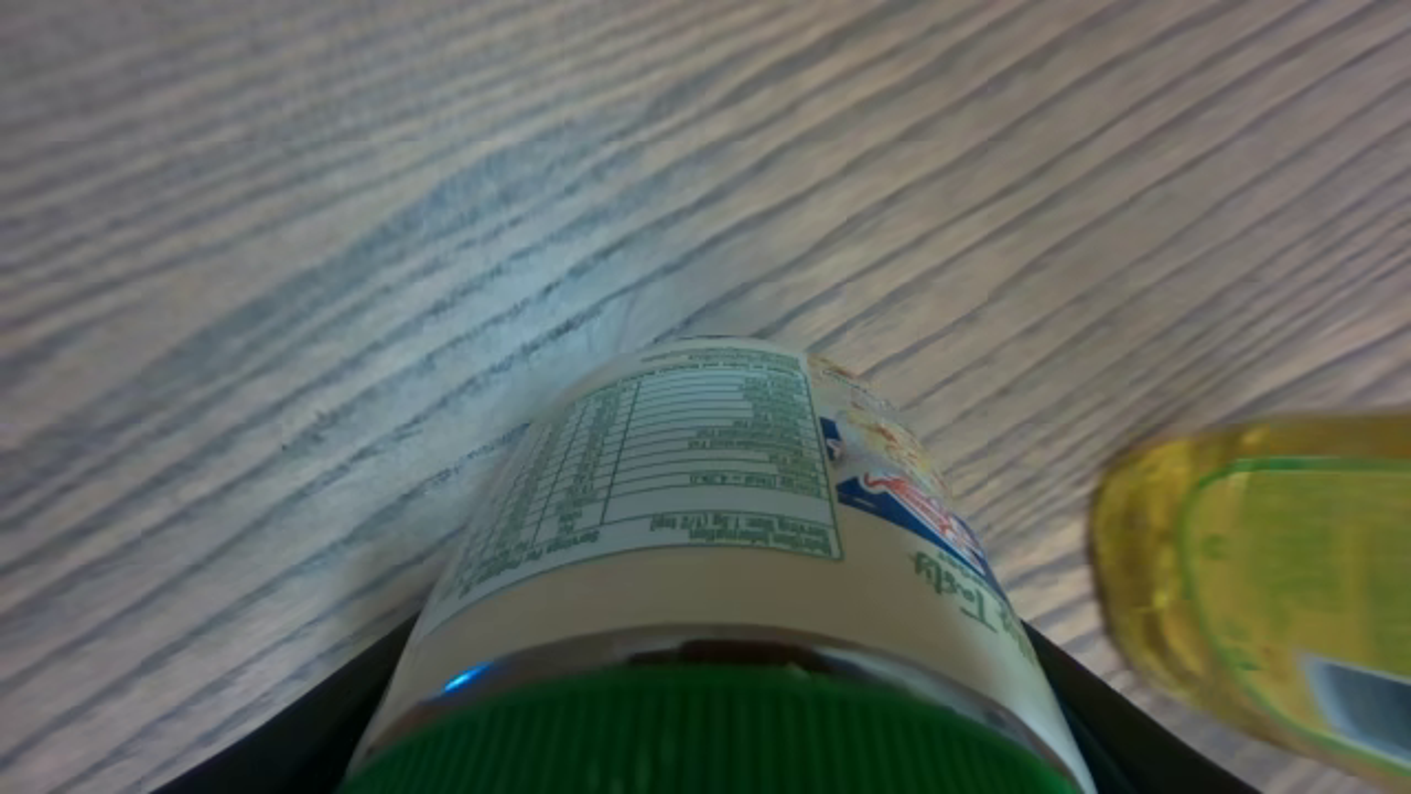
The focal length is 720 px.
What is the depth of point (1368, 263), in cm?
17.8
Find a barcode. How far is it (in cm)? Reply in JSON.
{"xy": [1363, 695], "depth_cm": 10.6}
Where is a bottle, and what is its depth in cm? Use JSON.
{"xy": [1251, 514], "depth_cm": 12.3}
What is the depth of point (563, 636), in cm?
5.7
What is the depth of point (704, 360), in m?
0.095
